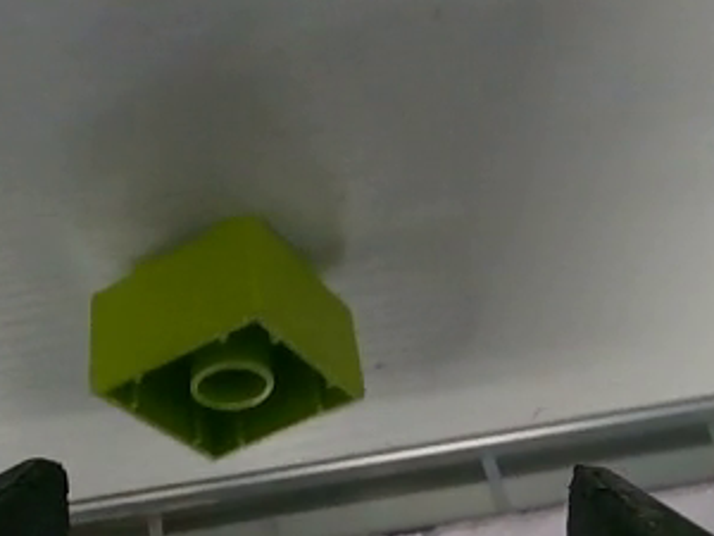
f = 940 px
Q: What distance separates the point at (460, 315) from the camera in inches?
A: around 7.0 in
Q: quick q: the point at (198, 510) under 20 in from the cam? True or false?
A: true
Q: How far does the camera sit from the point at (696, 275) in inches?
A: around 7.1 in
